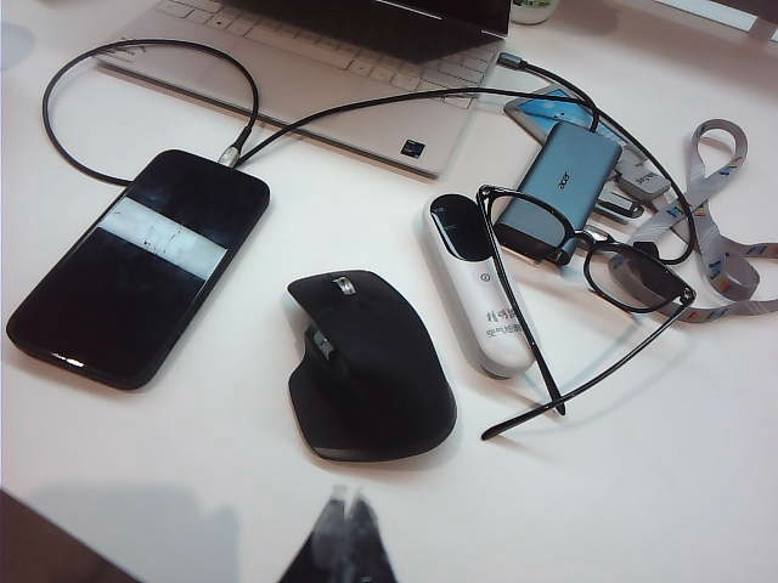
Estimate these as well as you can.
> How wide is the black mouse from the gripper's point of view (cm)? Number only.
7.8
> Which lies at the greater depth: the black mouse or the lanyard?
lanyard
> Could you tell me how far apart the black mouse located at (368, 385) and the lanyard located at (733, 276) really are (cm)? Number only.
25.9
